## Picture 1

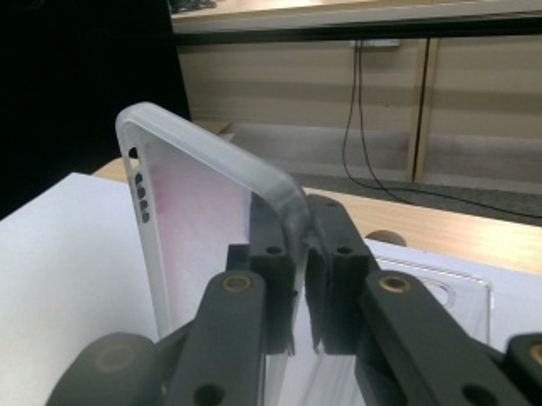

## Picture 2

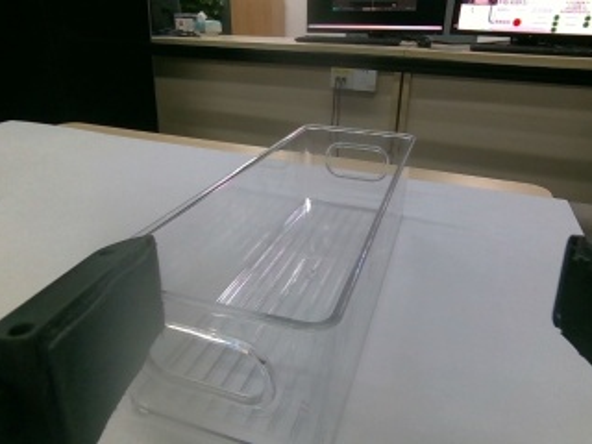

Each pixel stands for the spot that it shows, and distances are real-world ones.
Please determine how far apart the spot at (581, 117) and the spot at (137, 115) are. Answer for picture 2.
1536 mm.

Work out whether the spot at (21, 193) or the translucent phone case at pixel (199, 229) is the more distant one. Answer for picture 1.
The spot at (21, 193).

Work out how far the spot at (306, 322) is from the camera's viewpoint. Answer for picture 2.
127 mm.

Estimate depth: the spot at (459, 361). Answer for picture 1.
52 mm.

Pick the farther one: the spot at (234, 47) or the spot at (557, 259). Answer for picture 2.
The spot at (234, 47).

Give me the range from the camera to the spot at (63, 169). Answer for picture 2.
471 mm.

